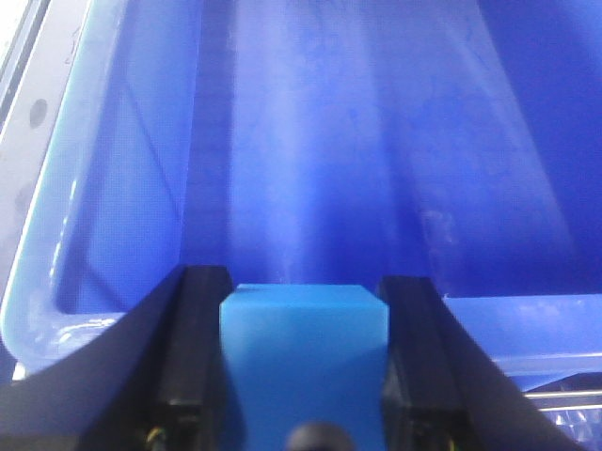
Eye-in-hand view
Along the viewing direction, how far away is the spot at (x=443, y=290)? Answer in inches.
about 13.5 in
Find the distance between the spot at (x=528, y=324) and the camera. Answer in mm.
about 162 mm
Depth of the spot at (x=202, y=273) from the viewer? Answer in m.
about 0.113 m
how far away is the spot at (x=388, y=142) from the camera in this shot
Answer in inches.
about 16.4 in
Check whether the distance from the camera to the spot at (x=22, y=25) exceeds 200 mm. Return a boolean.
true
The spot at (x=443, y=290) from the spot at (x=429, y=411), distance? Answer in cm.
about 29.0 cm
